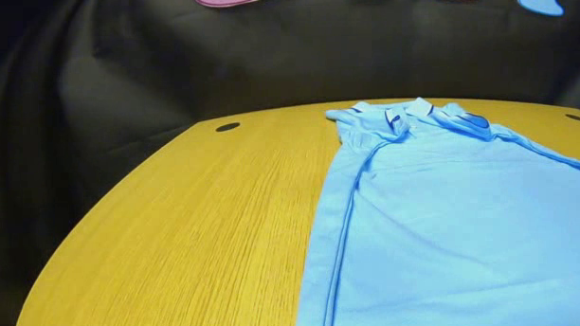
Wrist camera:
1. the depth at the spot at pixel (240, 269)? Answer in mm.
Approximately 217 millimetres
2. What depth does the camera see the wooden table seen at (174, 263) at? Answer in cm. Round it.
Approximately 24 centimetres
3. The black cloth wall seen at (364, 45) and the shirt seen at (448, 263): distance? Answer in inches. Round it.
Approximately 25 inches
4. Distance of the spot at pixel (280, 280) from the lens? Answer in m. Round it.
Approximately 0.20 metres
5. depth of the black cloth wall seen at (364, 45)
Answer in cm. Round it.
Approximately 67 centimetres
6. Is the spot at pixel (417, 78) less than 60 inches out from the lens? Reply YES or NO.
YES
